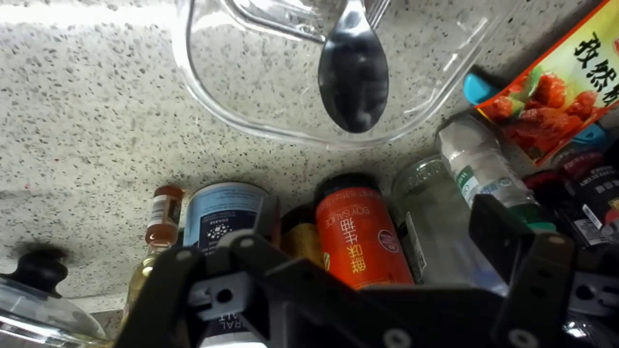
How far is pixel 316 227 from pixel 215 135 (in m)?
0.135

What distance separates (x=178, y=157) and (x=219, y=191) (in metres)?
0.046

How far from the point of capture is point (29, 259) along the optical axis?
0.338m

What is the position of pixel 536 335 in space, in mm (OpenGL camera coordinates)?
(45, -32, -71)

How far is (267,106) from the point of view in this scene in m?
0.266

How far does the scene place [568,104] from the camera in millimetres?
281

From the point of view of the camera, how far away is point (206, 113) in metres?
0.263

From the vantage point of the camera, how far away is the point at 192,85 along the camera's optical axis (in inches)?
9.63

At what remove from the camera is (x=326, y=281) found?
90 mm

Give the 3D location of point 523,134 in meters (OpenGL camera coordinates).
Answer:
(0.181, 0.034, -0.303)

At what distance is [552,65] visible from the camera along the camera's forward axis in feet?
0.840

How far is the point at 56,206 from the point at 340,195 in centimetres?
25.0

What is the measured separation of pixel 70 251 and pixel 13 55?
0.729ft

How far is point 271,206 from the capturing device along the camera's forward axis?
143 mm

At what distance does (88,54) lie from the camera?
0.218m

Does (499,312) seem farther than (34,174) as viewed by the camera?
No

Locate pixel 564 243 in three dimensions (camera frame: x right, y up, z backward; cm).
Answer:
(8.2, -2.2, -11.5)

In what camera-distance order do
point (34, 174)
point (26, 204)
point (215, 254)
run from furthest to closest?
point (26, 204) → point (34, 174) → point (215, 254)

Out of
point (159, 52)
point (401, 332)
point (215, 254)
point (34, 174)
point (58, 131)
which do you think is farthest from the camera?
point (34, 174)

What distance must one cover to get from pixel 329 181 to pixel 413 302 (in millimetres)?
247

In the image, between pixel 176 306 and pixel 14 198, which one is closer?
pixel 176 306

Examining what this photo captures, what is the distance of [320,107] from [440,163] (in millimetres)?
131
